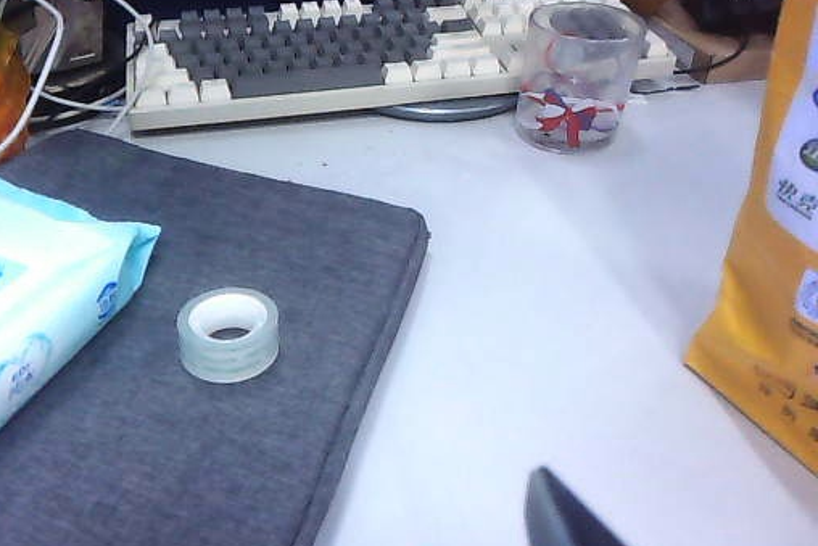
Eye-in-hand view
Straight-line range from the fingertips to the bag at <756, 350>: 11.8 inches.
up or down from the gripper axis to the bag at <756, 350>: Down.
